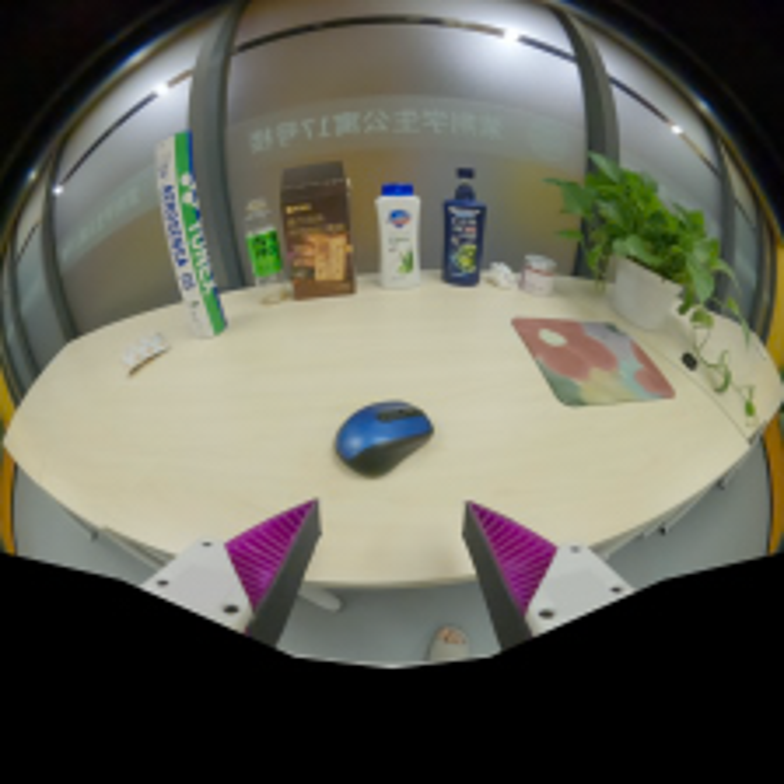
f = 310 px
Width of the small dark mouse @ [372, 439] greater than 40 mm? Yes.
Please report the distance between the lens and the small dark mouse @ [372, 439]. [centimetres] 25.5 cm.
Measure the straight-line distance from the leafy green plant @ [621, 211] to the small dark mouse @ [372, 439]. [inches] Approximately 21.7 in.
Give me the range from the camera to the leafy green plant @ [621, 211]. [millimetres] It's about 340 mm away.
